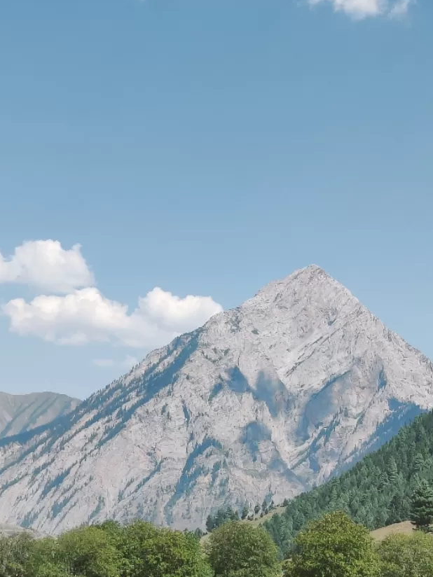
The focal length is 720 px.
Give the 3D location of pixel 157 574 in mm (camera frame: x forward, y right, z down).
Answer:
(82786, -6469, 31027)

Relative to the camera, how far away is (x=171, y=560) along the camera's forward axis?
274 ft

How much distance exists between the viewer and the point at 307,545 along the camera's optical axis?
240 ft

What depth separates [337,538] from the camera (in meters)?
71.6

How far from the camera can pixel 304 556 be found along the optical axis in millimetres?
72777

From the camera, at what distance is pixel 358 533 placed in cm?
7322

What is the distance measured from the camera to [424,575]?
71520mm

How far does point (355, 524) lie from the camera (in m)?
75.7

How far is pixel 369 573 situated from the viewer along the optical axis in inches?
2744

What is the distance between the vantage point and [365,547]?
236 ft
